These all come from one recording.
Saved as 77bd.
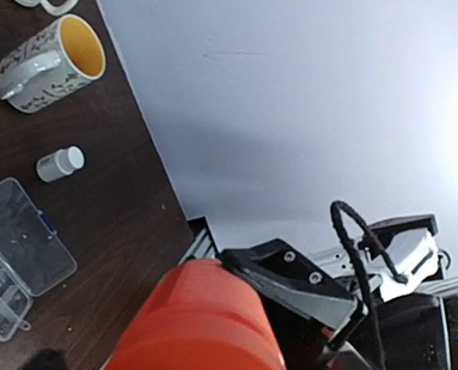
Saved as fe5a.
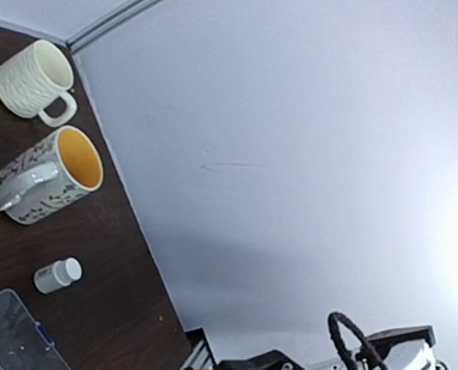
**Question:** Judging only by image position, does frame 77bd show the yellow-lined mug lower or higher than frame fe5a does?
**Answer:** higher

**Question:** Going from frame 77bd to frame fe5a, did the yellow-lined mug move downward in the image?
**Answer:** yes

